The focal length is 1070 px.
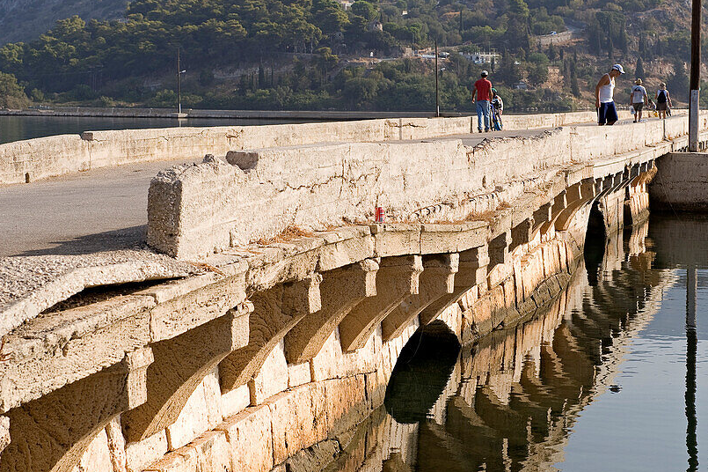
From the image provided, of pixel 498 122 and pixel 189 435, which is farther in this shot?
pixel 498 122

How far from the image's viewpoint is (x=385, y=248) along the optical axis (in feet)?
28.0

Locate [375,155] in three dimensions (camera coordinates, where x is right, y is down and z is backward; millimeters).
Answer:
(174, -665, -8858)

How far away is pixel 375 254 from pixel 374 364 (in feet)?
10.3

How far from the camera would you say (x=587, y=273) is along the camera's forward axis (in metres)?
22.8

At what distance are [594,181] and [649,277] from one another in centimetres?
300

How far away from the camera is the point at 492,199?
12.0 m

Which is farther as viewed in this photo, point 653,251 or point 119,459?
point 653,251

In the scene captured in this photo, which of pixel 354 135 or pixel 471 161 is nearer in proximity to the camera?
pixel 471 161

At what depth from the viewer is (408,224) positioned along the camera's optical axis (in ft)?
29.6

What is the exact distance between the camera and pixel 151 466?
23.3ft

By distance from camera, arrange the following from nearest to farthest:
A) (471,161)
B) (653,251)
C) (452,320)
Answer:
(471,161) < (452,320) < (653,251)

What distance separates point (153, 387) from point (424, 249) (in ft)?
11.1

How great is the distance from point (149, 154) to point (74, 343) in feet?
36.3

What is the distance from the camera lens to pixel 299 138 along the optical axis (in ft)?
60.3

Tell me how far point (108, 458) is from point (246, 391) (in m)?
1.88

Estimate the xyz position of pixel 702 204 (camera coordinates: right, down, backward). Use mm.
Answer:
(9795, -878, -30119)

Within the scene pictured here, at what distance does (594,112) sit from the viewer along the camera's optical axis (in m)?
41.3

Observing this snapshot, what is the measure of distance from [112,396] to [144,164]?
1002cm

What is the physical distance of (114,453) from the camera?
671 centimetres

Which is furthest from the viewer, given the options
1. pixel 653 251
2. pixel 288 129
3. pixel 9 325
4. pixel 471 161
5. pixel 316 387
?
pixel 653 251

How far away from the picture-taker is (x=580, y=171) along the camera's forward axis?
17558 millimetres

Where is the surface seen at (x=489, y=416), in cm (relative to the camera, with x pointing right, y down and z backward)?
(160, 213, -1272)
